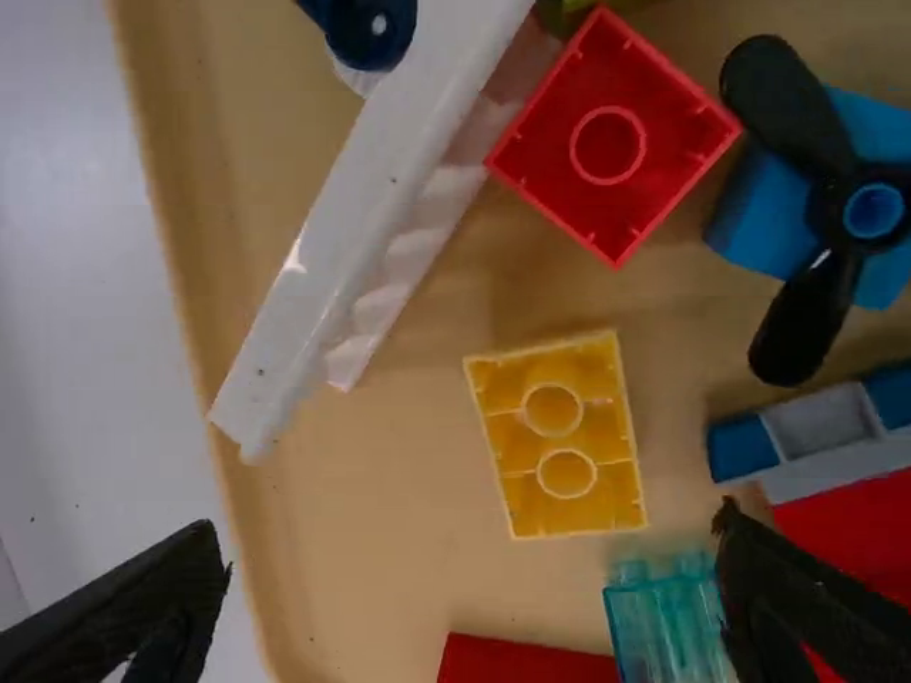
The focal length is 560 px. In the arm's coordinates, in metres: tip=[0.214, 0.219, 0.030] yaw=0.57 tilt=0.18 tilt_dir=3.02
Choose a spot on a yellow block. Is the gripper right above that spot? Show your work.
Yellow block: pixel (557, 434)
Where the gripper would land: (489, 454)
Gap right in the picture ≈ 0.015 m
Gap up in the picture ≈ 0.006 m
Picture right, in the arm's axes = (cos(yaw), sin(yaw)) = (cos(0.57), sin(0.57)) = (0.842, 0.540)
Picture up, in the arm's axes = (-sin(yaw), cos(yaw)) = (-0.540, 0.842)
Move = gap right × picture right + gap up × picture up = 0.015 × (0.842, 0.540) + 0.006 × (-0.540, 0.842) = (0.009, 0.013) m
New position = tip + move = (0.214, 0.219) + (0.009, 0.013) = (0.223, 0.232) m
Length of the move = √(0.009² + 0.013²) = 0.016 m
Lined up (within 0.02 m)? 0.016 < 0.02, so yes
